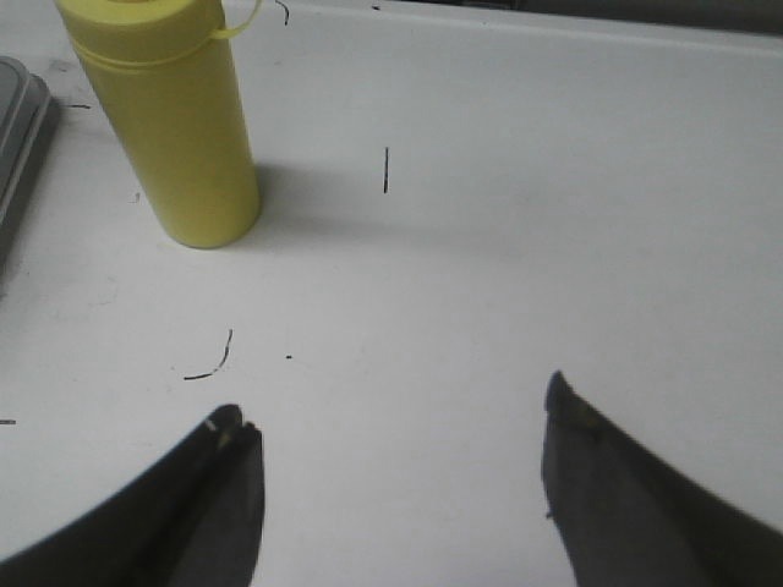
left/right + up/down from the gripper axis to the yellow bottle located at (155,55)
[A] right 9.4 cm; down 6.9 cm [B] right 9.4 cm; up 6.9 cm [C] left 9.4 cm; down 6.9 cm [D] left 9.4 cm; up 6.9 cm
[D]
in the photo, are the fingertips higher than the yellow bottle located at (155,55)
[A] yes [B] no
[B]
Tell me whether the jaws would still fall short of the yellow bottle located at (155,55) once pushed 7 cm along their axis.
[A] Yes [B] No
[A]
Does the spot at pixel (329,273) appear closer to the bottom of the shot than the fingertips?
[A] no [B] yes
[A]
